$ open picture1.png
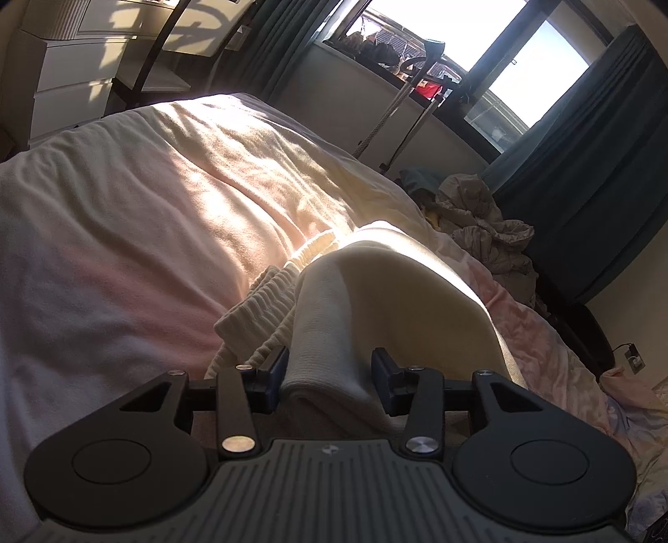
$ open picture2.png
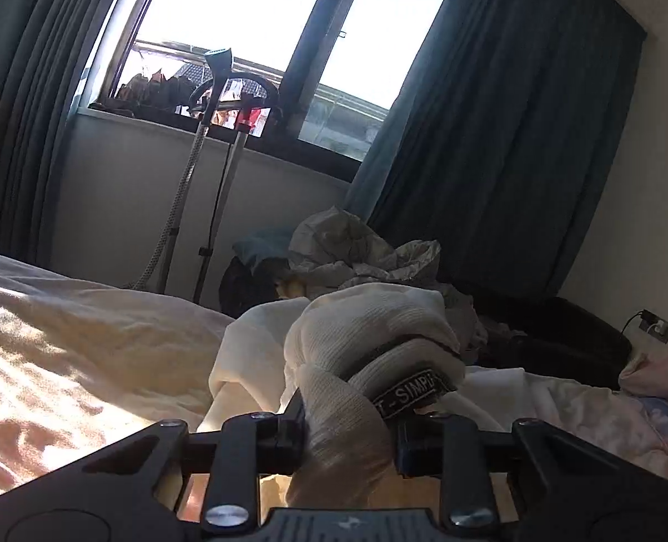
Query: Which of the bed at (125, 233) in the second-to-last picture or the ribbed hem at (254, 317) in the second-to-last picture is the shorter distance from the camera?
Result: I'd say the ribbed hem.
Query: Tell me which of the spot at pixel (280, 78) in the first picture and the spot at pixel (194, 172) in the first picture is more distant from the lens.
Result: The spot at pixel (280, 78) in the first picture, it's more distant.
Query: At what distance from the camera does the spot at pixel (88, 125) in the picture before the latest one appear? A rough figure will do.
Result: Roughly 8 inches.
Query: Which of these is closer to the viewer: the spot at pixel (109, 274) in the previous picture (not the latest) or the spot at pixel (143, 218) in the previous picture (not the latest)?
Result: The spot at pixel (109, 274) in the previous picture (not the latest) is closer to the camera.
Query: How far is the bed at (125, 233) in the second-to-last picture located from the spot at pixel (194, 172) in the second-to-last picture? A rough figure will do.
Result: Straight line: 5 inches.
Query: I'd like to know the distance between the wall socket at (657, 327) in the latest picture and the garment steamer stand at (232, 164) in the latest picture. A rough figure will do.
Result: About 67 inches.
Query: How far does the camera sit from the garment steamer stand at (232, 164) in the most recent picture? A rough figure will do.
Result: 48 inches or so.
